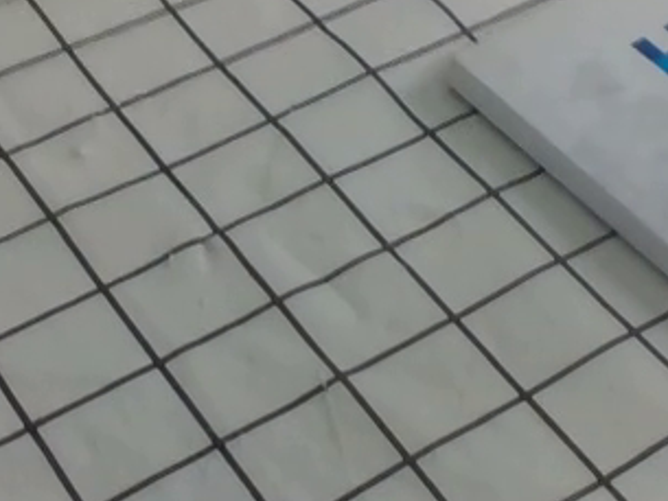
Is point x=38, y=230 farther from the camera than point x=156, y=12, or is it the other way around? point x=156, y=12
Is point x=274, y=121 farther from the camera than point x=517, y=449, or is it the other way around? point x=274, y=121
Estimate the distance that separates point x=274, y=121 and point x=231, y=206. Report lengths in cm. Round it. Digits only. 5
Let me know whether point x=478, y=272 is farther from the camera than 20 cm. Yes.
